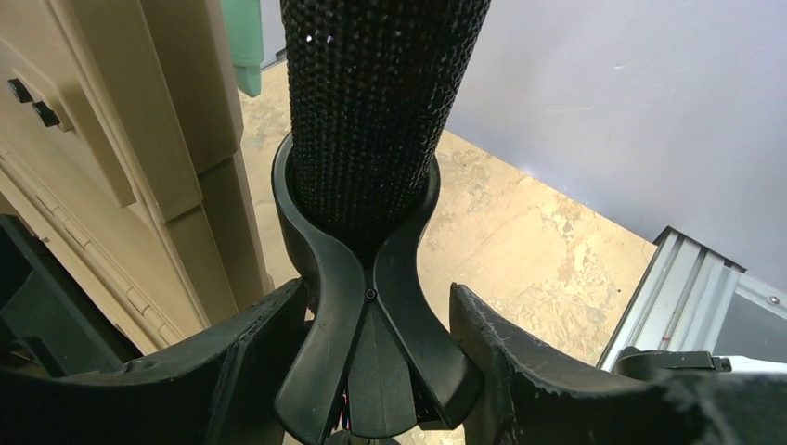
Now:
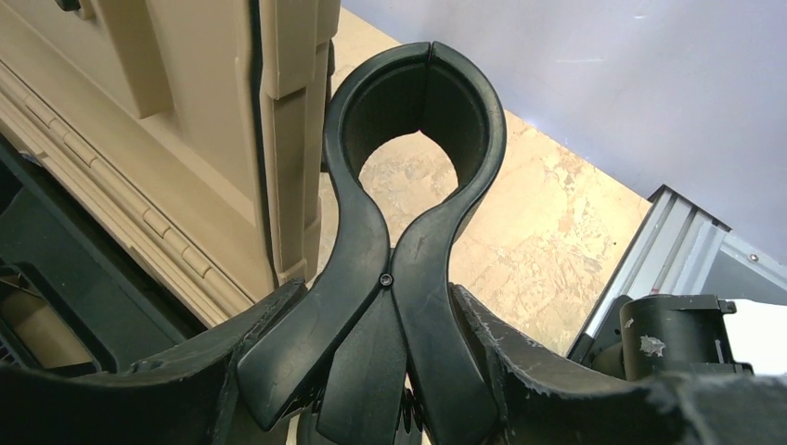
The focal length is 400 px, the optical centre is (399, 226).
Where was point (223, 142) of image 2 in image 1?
hidden
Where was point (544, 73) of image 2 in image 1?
[535, 124]
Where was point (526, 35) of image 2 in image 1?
[513, 89]
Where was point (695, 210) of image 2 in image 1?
[705, 252]
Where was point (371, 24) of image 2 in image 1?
hidden
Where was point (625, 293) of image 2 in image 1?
[632, 344]
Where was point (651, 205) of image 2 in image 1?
[657, 248]
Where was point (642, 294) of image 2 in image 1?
[651, 344]
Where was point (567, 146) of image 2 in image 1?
[565, 192]
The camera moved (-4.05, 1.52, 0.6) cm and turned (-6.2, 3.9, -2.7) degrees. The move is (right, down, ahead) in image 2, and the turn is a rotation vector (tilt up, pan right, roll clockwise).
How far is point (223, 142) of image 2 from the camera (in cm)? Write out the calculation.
Same point in image 1: hidden, so can't triangulate
Estimated depth ≈ 21.3 cm
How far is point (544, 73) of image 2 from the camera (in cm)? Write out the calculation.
Same point in image 1: (535, 124)
Lens distortion: small
Without the rotation = (535, 124) rotated by (6.2, -3.9, 2.7) degrees = (515, 85)
Shift in x = 515 - 544 = -29 px
Pixels from centre = 515 - 399 = 116 px
Depth = (focal length * move right - pixels from centre * move ahead) / shift = (400 * (-4.05) - 116 * 0.6) / (-29) = (-1620 - 69.6) / (-29) = -1689.6 / (-29) = 58.3 cm
